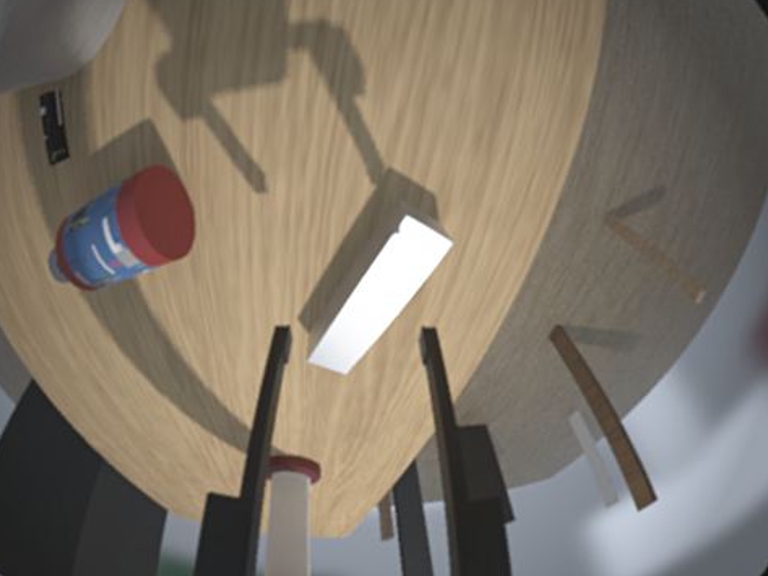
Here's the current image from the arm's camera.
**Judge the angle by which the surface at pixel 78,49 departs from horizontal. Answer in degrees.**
88

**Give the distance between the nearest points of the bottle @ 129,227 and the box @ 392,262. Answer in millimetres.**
100

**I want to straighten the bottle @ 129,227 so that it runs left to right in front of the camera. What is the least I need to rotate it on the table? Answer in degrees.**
9

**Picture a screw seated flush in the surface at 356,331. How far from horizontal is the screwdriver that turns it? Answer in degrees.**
90

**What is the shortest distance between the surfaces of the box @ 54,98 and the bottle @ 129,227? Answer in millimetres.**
39

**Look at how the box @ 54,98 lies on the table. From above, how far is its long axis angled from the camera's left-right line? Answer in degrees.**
84

